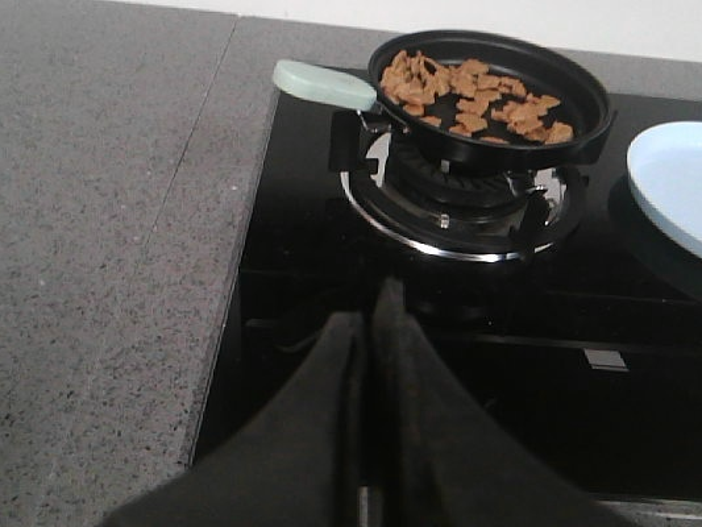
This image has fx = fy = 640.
* **point column 486, row 194 observed depth (mm):** 425
* **real distance point column 549, row 320 to point column 486, row 194 (mm):** 92
* **estimated depth of point column 44, row 269 (mm):** 400
* **nearer the camera, point column 278, row 427 or point column 87, row 283:** point column 278, row 427
* **point column 304, row 41/point column 549, row 320 closer to camera:** point column 549, row 320
* **distance from camera to point column 631, row 365 (mm):** 372
* **direct distance point column 304, row 41–point column 278, row 427 (mm):** 619
